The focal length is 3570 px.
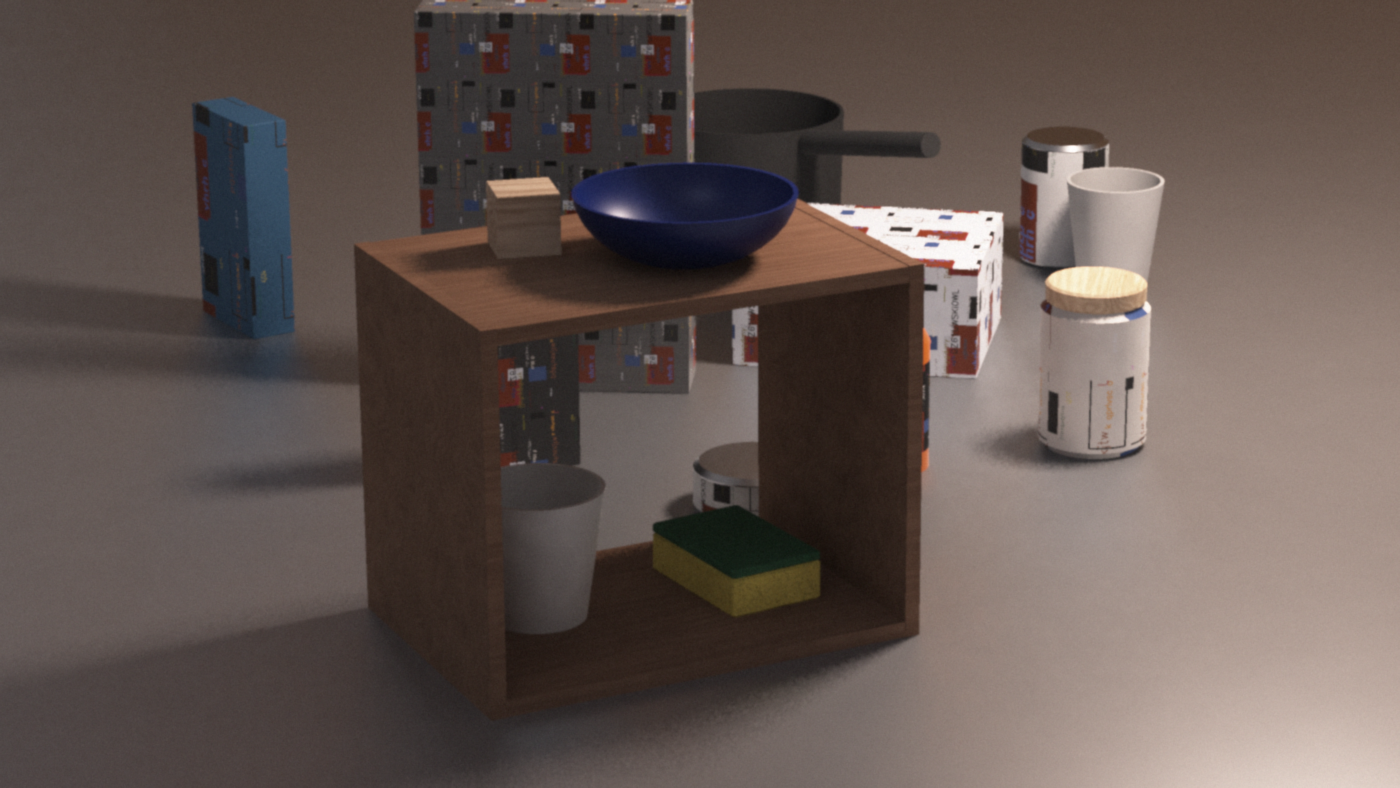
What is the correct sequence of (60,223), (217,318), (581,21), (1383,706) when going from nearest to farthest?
1. (1383,706)
2. (581,21)
3. (217,318)
4. (60,223)

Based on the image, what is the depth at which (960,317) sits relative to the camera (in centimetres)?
275.6

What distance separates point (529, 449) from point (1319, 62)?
1.471 meters

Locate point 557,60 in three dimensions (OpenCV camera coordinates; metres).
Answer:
(-0.106, -0.249, 2.664)

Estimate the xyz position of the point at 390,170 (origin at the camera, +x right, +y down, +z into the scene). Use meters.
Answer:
(-0.293, -0.211, 3.370)

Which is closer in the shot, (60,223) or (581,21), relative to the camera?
(581,21)

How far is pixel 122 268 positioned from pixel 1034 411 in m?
0.846

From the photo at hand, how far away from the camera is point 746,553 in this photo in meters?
2.300

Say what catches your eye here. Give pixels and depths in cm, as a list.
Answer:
- jar [1093,362]: 256.5 cm
- bowl [685,200]: 227.3 cm

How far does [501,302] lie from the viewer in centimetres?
213.3

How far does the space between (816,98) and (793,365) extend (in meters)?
0.913

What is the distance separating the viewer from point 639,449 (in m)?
2.620

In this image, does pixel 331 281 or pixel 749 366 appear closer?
pixel 749 366

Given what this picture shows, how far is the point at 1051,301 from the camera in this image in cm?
257.6

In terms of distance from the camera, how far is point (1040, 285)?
3.004m

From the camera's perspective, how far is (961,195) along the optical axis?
3.274 metres

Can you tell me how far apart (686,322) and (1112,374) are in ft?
1.134

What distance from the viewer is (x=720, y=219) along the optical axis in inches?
89.05
